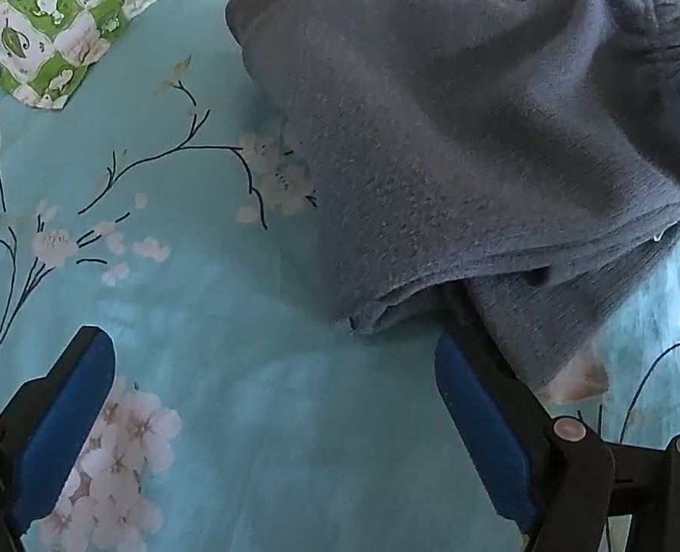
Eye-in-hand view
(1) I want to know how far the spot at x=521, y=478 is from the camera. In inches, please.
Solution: 3.0 in
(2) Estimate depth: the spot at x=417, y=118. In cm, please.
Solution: 16.2 cm
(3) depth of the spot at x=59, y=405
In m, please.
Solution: 0.081 m
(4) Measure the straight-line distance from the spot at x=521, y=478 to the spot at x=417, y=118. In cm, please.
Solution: 12.7 cm
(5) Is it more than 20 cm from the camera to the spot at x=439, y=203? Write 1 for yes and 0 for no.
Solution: 0
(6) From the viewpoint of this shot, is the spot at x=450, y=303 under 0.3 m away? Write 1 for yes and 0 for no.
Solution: 1
